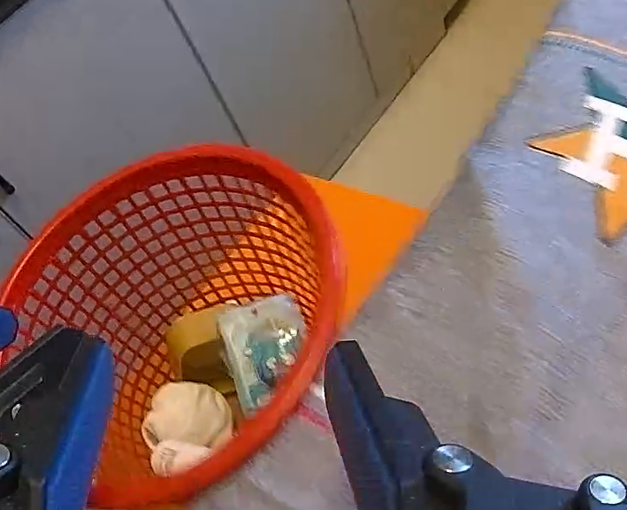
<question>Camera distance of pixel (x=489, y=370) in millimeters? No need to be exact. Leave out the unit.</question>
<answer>192</answer>
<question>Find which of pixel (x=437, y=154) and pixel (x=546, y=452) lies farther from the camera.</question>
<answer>pixel (x=437, y=154)</answer>
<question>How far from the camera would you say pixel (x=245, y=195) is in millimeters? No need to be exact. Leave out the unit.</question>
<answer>310</answer>
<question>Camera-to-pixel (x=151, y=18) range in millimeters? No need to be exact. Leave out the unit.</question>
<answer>720</answer>
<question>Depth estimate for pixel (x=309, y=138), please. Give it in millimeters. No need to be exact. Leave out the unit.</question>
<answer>1130</answer>
